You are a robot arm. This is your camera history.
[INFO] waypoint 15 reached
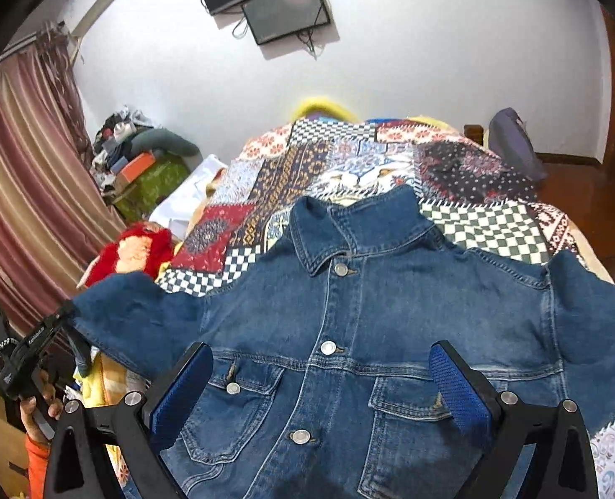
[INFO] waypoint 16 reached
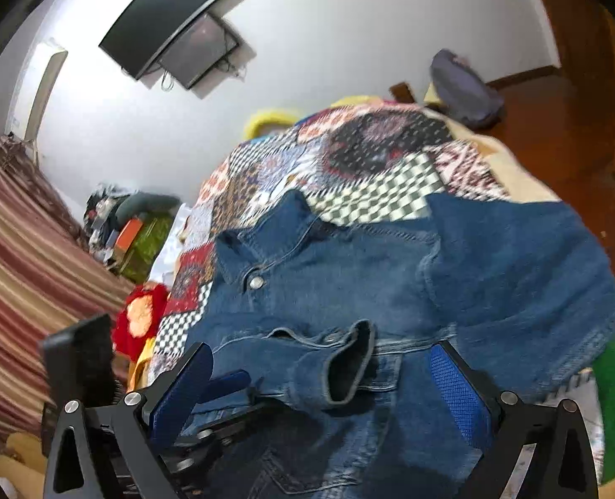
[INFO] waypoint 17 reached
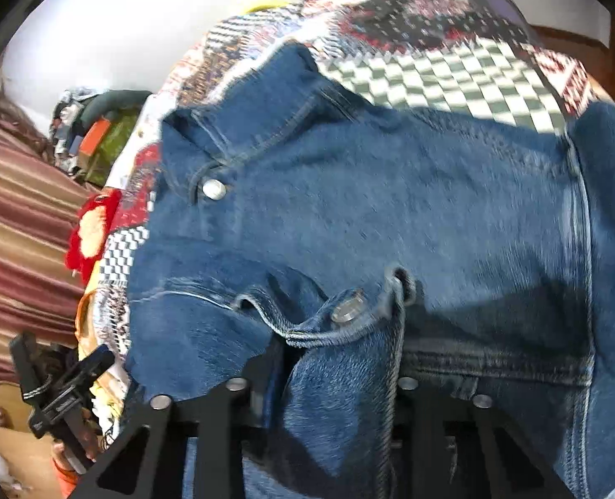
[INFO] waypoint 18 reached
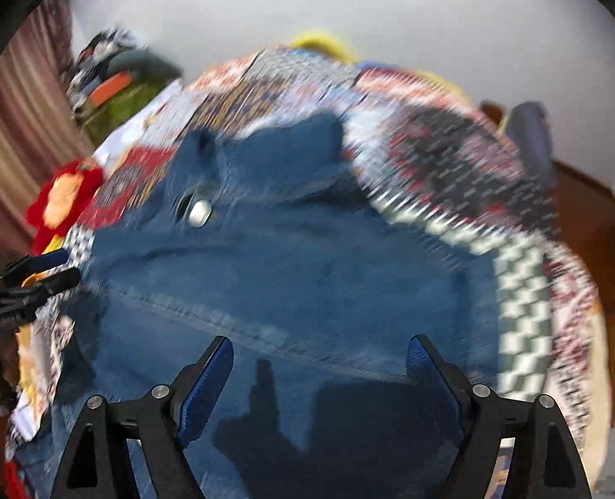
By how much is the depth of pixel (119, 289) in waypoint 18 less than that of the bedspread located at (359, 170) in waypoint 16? 21.3cm
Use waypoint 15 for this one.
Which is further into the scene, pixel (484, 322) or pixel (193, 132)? pixel (193, 132)
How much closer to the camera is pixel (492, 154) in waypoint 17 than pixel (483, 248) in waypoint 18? 7.6cm
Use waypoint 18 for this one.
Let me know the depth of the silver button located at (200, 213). 20.3cm
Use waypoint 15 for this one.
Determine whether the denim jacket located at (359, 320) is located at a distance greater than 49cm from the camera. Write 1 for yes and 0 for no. 0
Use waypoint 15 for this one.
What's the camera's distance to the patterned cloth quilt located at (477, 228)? 31.4cm
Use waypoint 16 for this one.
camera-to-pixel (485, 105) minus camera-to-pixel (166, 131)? -44.6cm
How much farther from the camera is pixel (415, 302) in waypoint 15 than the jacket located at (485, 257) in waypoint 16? 10.0cm
